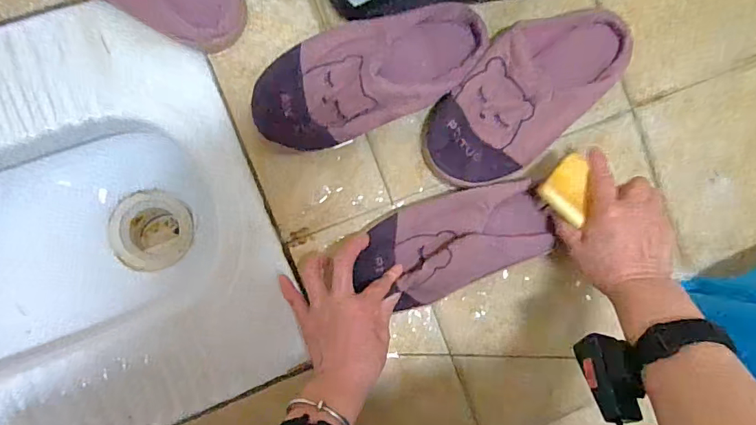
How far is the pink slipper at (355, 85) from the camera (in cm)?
47.4
